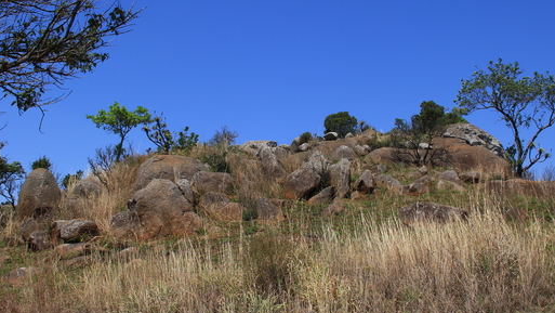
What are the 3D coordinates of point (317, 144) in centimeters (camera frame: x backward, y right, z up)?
(-2366, 192, 57)

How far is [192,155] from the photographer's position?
18589 millimetres

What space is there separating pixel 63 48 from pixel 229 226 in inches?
216

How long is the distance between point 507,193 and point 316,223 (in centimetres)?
514

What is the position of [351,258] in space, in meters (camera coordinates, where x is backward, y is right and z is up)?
(-7.12, 1.06, -1.46)

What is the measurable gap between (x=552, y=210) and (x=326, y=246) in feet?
19.7

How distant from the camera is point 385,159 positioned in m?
20.1

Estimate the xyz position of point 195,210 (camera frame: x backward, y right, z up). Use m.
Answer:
(-12.39, -2.04, -1.34)

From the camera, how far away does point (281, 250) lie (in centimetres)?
701

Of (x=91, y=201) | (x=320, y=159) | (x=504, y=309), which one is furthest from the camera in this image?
(x=320, y=159)

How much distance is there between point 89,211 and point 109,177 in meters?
3.47

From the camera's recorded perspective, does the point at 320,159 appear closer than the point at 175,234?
No

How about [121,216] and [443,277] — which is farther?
[121,216]

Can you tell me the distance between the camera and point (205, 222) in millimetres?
11443

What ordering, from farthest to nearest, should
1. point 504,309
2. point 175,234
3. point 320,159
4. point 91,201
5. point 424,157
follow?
1. point 424,157
2. point 320,159
3. point 91,201
4. point 175,234
5. point 504,309

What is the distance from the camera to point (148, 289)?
22.0 ft

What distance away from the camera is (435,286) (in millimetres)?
6303

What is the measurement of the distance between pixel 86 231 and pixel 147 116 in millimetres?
17810

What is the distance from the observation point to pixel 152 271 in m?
7.27

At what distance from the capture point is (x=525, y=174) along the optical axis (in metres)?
18.5

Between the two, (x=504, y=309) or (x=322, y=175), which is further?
(x=322, y=175)

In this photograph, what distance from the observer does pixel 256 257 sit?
6.90m

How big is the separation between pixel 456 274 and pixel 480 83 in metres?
18.7
